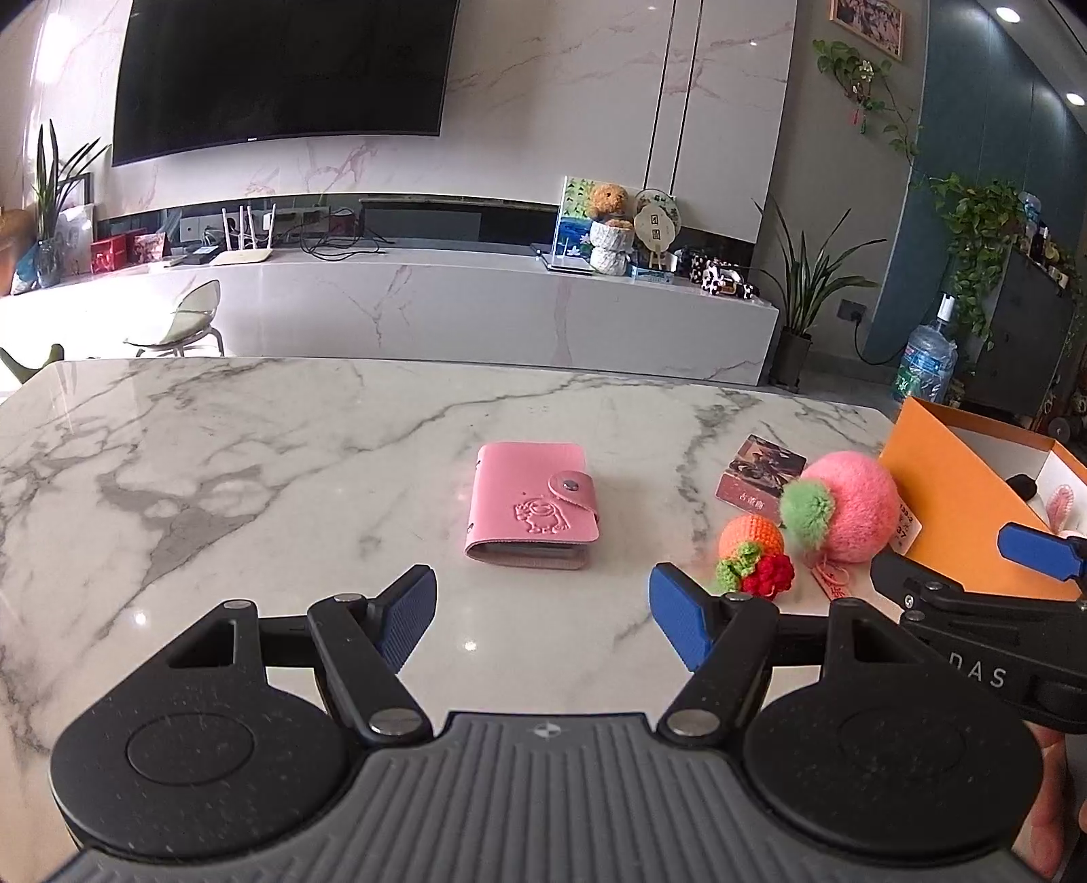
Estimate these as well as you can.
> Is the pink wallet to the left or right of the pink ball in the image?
Left
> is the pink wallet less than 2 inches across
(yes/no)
No
